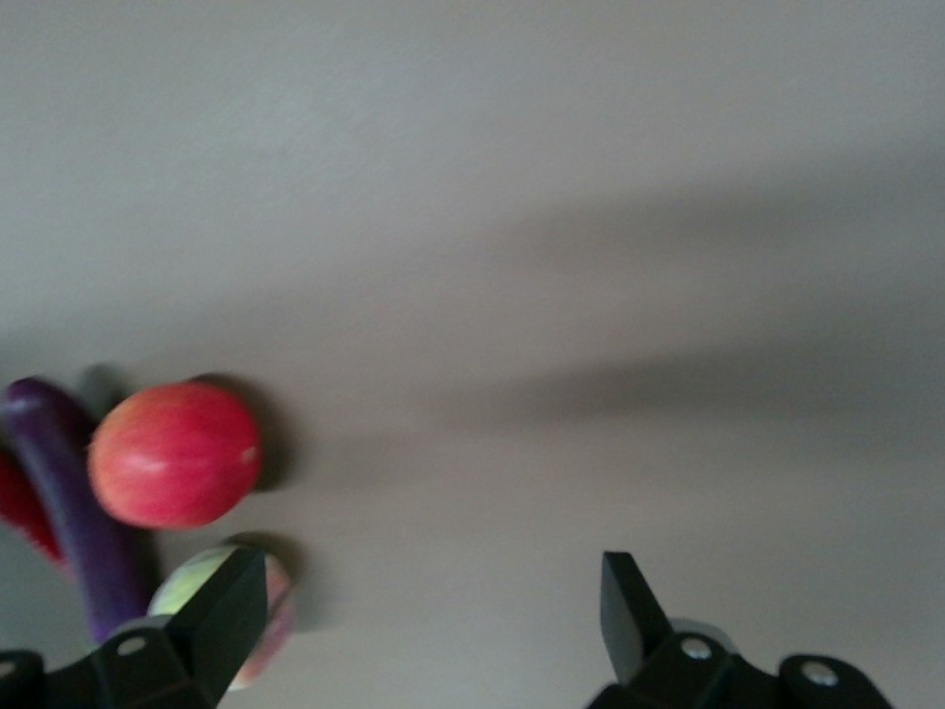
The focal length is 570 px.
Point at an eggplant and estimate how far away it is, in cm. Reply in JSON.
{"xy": [50, 429], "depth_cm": 30.5}
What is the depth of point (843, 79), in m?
0.243
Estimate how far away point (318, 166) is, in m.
0.284
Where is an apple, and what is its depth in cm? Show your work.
Location: (174, 451)
Edge pixels: (174, 384), (174, 528)
Size in the image = 528 − 384 = 144 px
True size ≈ 7.3 cm
Depth = focal length × true size / size in the image = 570 × 7.3 / 144 = 28.9 cm
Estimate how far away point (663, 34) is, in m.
0.246
